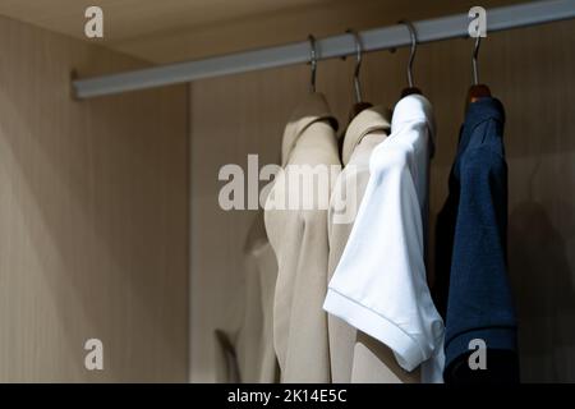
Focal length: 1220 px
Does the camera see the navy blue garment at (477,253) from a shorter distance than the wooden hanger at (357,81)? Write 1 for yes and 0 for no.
1
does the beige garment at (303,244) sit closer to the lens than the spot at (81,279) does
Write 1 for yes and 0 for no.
1
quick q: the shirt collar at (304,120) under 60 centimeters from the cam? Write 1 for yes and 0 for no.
0
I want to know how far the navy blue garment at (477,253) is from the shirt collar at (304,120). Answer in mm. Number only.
326
